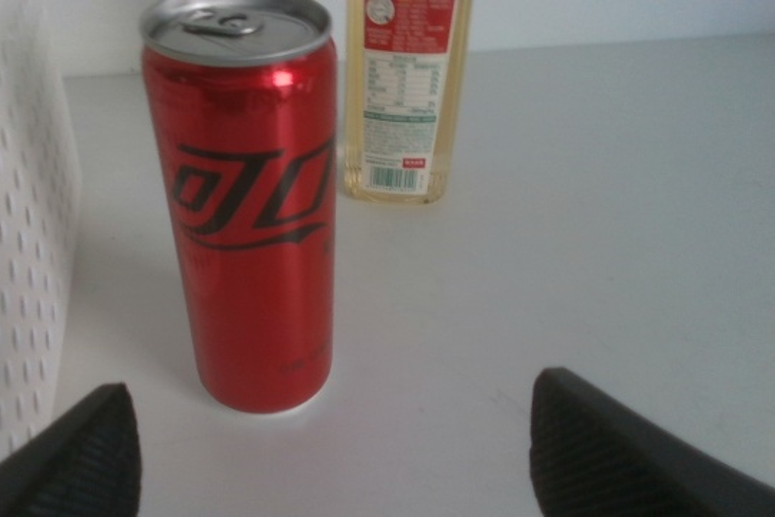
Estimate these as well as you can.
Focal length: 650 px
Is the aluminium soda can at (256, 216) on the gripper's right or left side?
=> Left, no doubt.
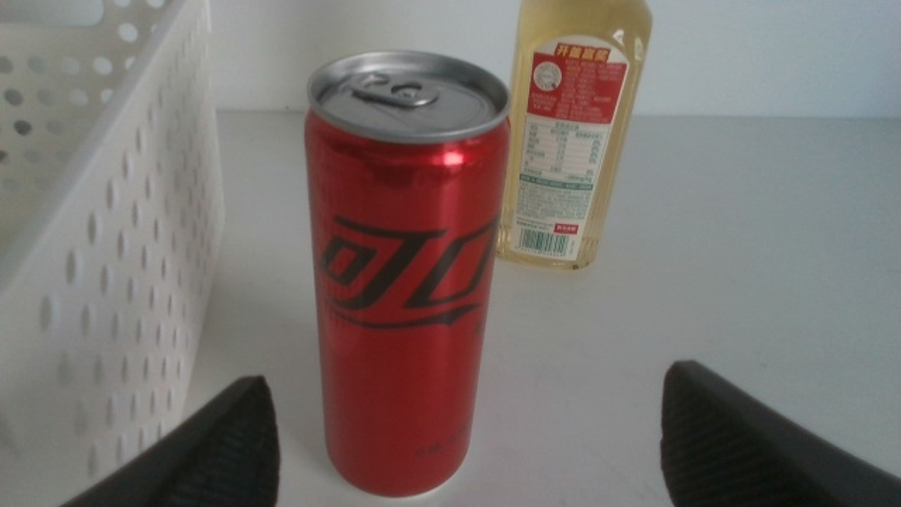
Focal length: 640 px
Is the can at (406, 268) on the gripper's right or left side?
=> Left, no doubt.
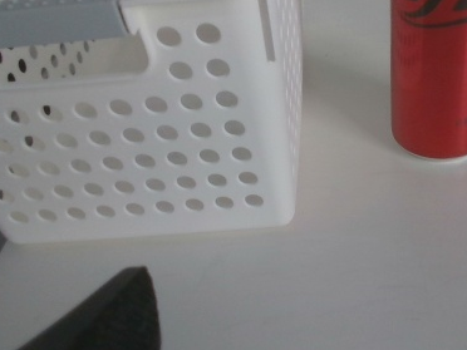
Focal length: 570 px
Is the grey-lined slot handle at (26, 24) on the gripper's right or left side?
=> Left, no doubt.
